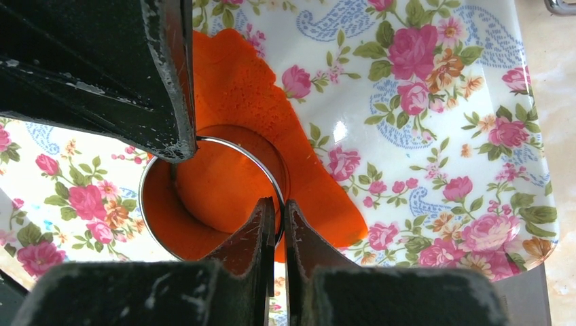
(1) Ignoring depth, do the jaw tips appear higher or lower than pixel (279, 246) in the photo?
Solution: Higher.
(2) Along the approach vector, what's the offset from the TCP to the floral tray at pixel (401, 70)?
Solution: About 4.8 centimetres.
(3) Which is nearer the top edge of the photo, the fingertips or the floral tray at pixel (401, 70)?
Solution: The floral tray at pixel (401, 70).
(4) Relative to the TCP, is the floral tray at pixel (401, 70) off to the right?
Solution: Yes.
